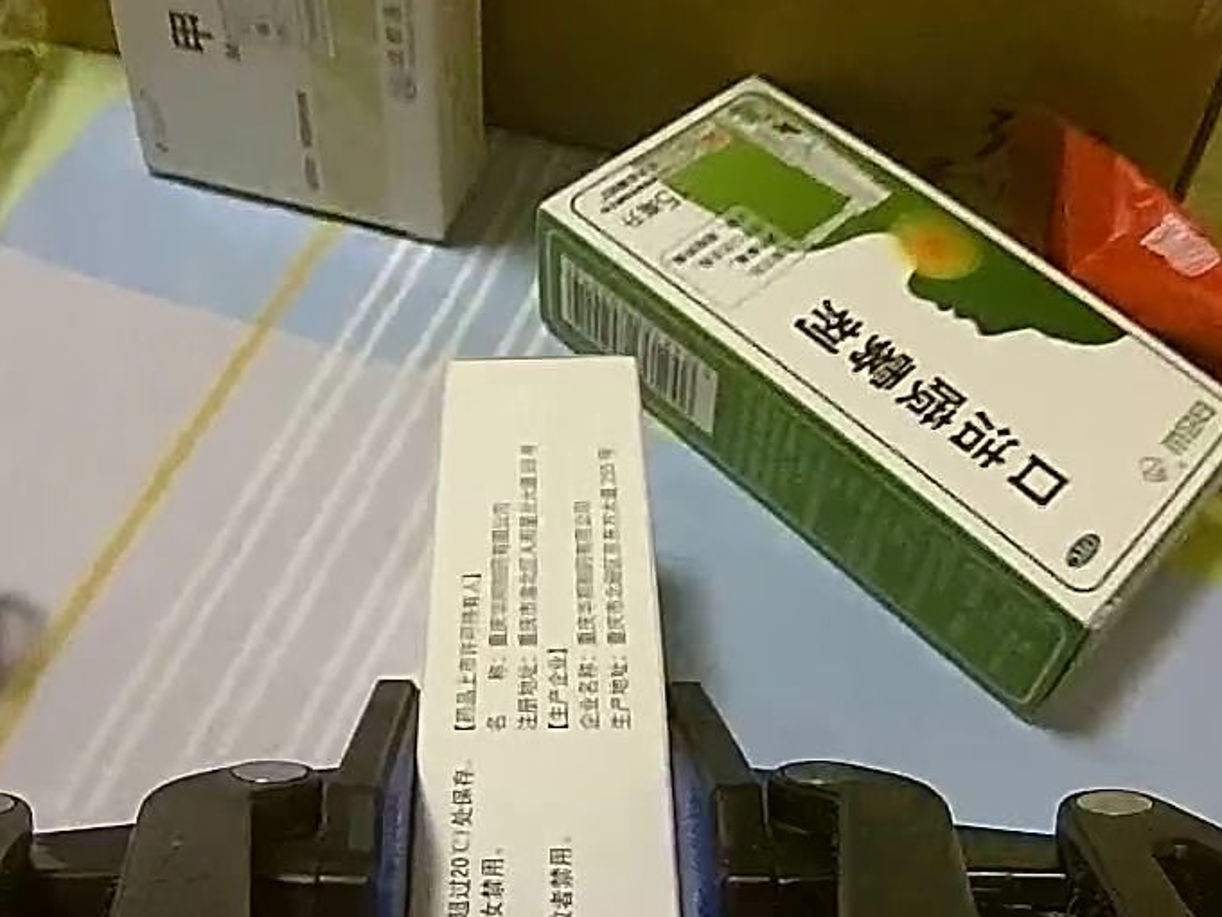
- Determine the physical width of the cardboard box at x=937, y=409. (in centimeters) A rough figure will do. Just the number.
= 6
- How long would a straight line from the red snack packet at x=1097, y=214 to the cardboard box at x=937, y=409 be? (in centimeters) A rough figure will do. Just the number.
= 5
